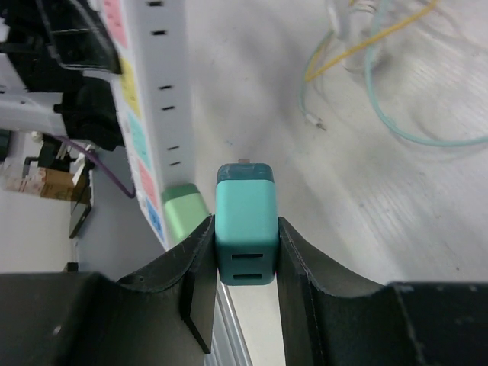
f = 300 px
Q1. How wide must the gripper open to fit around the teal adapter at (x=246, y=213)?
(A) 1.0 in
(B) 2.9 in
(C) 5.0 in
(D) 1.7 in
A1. A

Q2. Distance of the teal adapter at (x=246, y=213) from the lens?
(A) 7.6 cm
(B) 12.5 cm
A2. B

